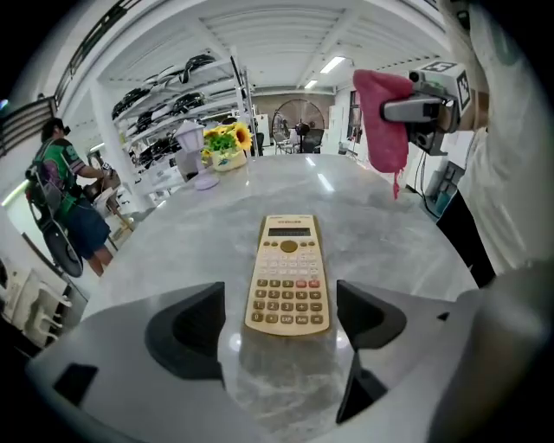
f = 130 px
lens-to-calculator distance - 12.6 cm
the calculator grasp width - 7.5 cm
